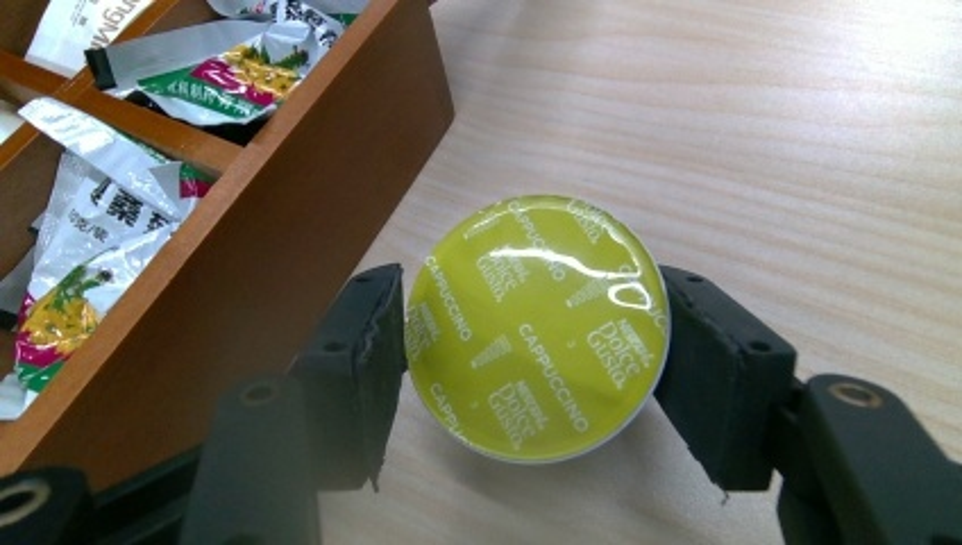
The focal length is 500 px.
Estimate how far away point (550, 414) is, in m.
0.082
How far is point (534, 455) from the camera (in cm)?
8.2
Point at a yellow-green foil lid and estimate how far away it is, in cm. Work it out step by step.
Position in the image: (536, 332)
Edge pixels: (537, 196), (537, 462)
Size in the image = 462 − 196 = 266 px
Physical size ≈ 4.7 cm
Distance from the camera = focal length × physical size ÷ size in the image = 500 × 4.7 ÷ 266 = 8.8 cm
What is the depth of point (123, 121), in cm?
11.6
